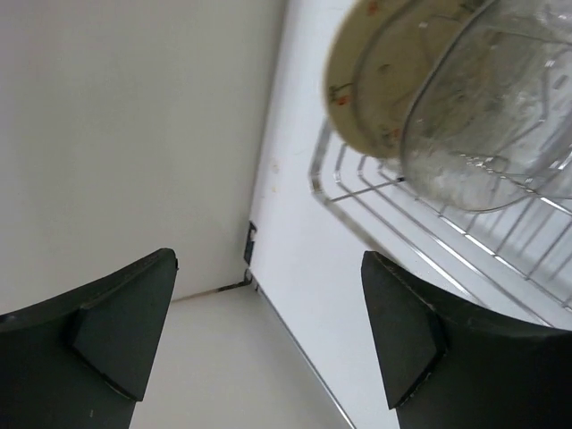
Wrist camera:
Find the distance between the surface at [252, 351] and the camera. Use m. 0.719
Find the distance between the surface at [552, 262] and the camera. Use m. 0.284
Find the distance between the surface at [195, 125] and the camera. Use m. 0.570
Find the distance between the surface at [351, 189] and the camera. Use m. 0.473
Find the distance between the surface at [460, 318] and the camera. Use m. 0.074
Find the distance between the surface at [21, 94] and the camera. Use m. 0.425
